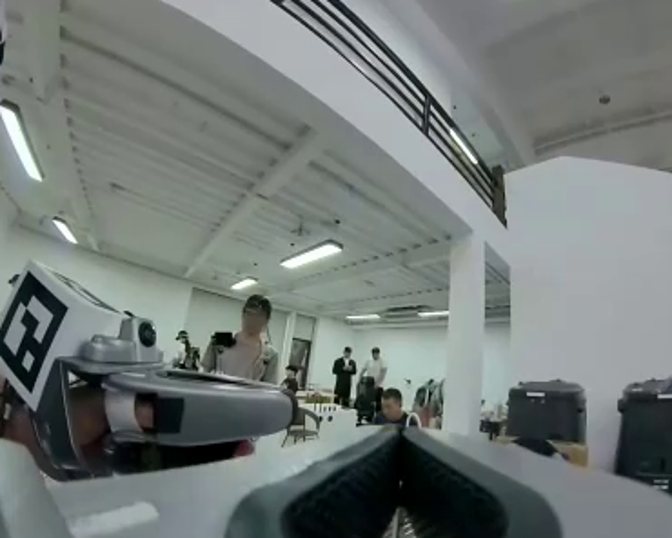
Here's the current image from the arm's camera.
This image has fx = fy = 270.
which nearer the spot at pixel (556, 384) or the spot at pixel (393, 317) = spot at pixel (556, 384)
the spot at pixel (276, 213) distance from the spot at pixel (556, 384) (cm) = 316
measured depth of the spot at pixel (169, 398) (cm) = 12
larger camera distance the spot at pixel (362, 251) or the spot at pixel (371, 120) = spot at pixel (362, 251)
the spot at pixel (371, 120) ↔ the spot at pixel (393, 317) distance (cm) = 465
